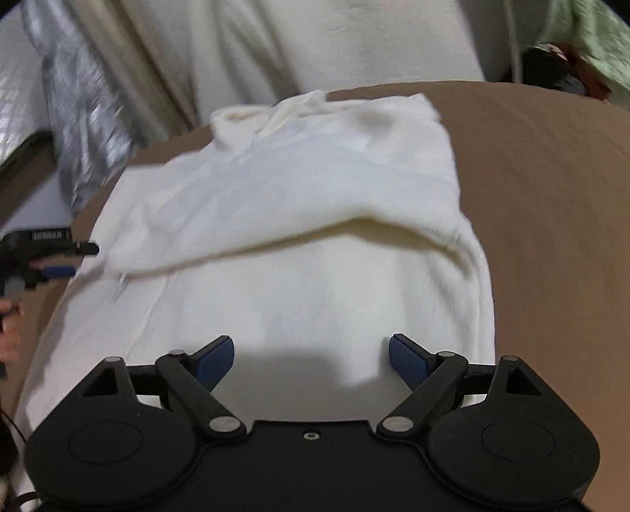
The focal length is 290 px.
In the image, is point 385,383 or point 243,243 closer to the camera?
point 385,383

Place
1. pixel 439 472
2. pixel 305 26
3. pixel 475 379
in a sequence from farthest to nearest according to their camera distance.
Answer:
pixel 305 26
pixel 475 379
pixel 439 472

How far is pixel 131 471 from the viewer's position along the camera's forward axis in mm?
38

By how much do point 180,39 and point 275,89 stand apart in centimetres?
69.3

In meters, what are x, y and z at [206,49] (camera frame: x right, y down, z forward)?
(-0.291, -0.657, 0.618)

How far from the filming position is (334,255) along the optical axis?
196mm

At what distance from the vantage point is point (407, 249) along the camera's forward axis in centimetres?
18.2

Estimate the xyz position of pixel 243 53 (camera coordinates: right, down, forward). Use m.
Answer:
(-0.168, -0.586, 0.591)

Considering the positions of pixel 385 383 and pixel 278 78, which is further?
pixel 278 78

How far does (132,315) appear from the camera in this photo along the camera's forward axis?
241 mm

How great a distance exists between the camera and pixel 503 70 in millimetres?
568

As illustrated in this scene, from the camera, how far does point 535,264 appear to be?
0.528 ft

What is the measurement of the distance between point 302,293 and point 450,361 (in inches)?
4.49

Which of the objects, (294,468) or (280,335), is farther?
(280,335)

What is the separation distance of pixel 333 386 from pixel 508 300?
122 mm

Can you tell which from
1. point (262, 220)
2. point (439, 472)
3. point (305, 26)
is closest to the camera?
point (439, 472)

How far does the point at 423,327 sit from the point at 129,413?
0.148 meters

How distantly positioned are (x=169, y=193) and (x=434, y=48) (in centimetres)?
68.7

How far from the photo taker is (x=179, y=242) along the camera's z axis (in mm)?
248

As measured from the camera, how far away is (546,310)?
0.141m

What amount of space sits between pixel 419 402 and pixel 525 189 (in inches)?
9.25

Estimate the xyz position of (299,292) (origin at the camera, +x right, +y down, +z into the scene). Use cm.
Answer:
(-0.6, 0.9, 19.0)

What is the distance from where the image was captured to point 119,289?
27.3 centimetres
